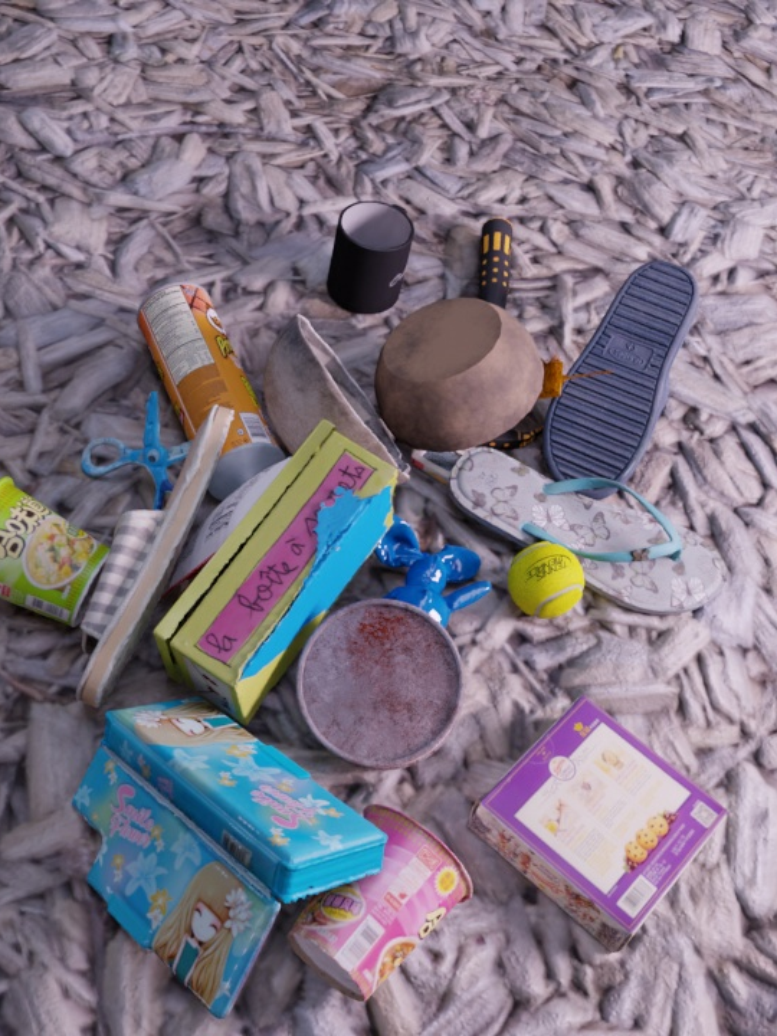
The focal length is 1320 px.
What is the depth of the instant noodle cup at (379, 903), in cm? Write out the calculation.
Opposite edges: (434, 835), (319, 972)
Physical span ≈ 12.6 cm
Span in the image = √((434 - 319)² + (972 - 835)²) = 179 px
Distance = focal length · physical span / span in the image = 1320 · 12.6 / 179 = 92.9 cm
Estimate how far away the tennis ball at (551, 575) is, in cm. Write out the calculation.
Opposite edges: (507, 580), (585, 580)
Physical span ≈ 6.8 cm
Span in the image = 585 - 507 = 78 px
Distance = focal length · physical span / span in the image = 1320 · 6.8 / 78 = 115.1 cm
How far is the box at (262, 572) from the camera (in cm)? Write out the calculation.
Opposite edges: (368, 449), (192, 688)
Physical span ≈ 23.5 cm
Span in the image = √((368 - 192)² + (688 - 449)²) = 297 px
Distance = focal length · physical span / span in the image = 1320 · 23.5 / 297 = 104.4 cm
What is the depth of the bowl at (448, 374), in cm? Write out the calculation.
Opposite edges: (374, 377), (543, 377)
Physical span ≈ 16.0 cm
Span in the image = 543 - 374 = 169 px
Distance = focal length · physical span / span in the image = 1320 · 16.0 / 169 = 125.0 cm
